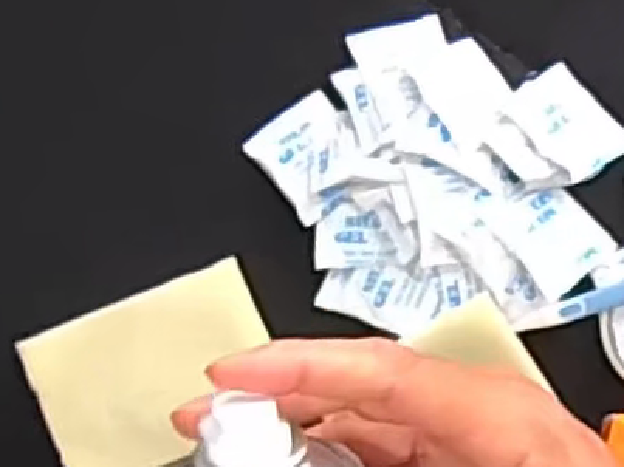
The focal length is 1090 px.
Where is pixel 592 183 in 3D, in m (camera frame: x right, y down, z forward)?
(0.172, -0.032, 0.659)

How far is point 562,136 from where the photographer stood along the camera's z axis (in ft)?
2.169

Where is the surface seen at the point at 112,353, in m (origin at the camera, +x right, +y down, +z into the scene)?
(-0.117, 0.072, 0.660)

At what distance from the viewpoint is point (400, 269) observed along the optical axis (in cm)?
65.9

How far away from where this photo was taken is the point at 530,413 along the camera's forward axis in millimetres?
303

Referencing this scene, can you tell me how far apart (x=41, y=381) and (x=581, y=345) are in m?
0.320

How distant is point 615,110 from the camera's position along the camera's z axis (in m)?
0.672

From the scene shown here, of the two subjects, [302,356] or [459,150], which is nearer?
[302,356]

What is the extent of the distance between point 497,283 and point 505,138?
9.0 centimetres

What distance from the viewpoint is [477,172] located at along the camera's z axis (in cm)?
65.2

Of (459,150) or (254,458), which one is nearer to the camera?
(254,458)

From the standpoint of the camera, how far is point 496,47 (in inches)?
27.45

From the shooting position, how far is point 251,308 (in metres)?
0.666

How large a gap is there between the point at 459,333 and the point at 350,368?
32.6 centimetres

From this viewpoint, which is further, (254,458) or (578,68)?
(578,68)

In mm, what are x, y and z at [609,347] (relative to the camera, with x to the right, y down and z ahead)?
(177, 67, 632)

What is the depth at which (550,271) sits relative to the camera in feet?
2.113

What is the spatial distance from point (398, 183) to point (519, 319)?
0.110 metres

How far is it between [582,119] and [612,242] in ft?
0.259

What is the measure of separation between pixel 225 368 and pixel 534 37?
0.460m

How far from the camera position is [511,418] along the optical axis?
0.992ft
